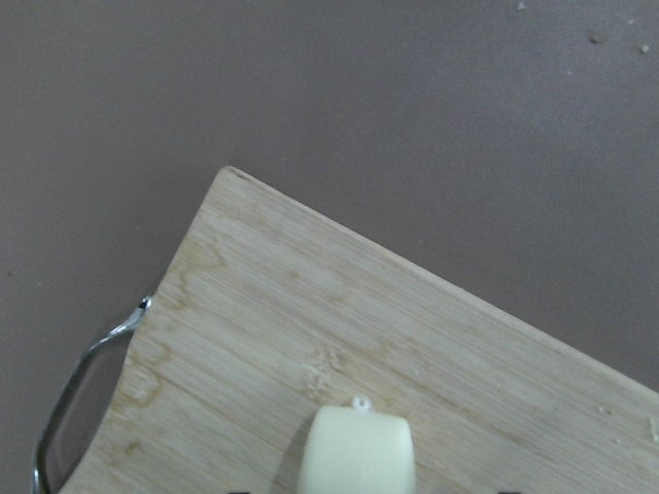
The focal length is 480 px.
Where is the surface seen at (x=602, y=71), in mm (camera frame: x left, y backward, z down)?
(-107, -186, -68)

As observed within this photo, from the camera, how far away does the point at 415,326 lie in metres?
0.174

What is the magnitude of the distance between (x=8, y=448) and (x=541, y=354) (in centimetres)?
22.6

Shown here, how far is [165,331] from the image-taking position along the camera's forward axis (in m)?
0.183

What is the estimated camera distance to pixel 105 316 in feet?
0.672

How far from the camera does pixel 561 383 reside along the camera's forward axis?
0.171 m

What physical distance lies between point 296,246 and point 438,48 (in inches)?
3.90

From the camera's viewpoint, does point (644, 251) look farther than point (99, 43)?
No

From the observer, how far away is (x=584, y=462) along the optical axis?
16.8 cm

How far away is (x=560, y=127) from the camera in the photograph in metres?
0.187

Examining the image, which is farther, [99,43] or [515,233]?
[99,43]

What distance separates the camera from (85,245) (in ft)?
0.682

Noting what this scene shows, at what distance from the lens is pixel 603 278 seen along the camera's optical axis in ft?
0.603

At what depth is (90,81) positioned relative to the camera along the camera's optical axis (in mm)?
210

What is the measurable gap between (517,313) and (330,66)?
0.125 meters

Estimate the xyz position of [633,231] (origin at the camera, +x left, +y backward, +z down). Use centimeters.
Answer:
(-11.7, -18.3, -0.6)

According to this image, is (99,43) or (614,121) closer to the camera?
(614,121)

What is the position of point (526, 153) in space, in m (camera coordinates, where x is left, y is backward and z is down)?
(-0.077, -0.188, -0.036)

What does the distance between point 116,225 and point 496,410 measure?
0.170m

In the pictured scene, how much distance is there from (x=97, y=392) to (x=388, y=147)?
6.27 inches

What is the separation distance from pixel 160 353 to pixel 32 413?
77 millimetres
